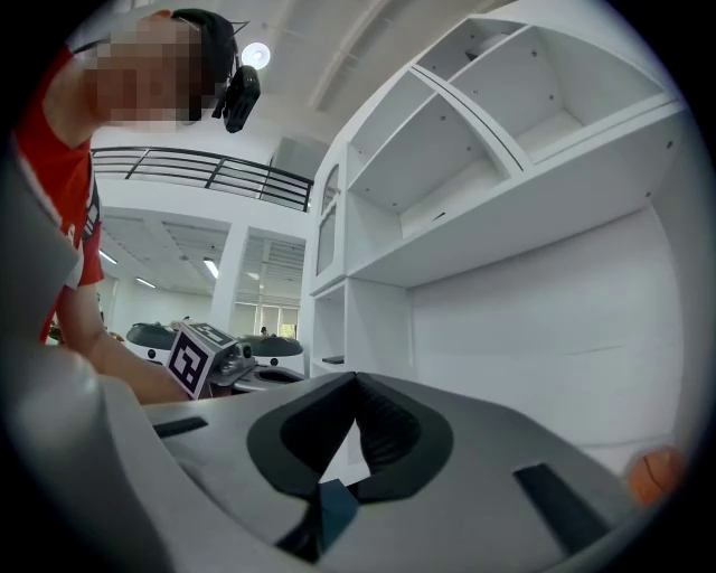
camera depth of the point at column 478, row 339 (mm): 348
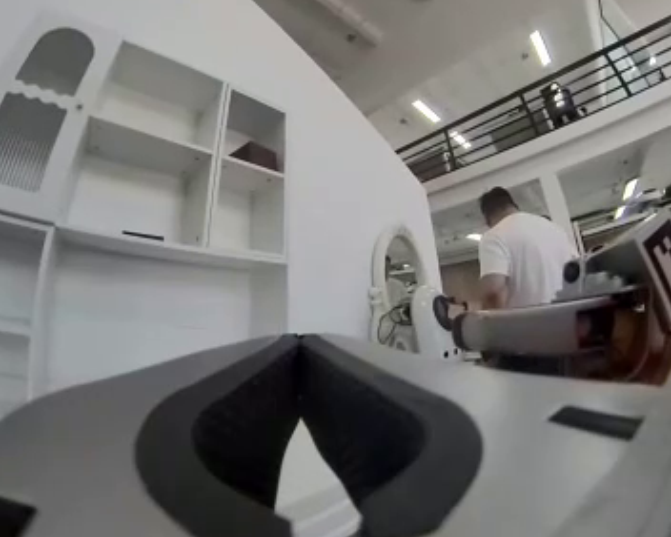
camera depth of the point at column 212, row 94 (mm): 840
